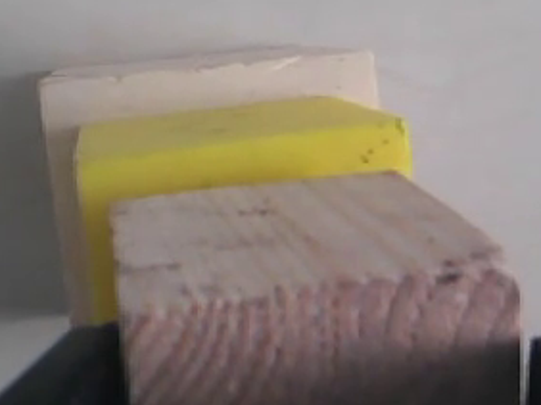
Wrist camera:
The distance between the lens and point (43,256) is 30 cm.
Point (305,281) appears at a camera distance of 11 cm.
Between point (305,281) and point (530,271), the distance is 24 cm.
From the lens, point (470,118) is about 31 cm away.
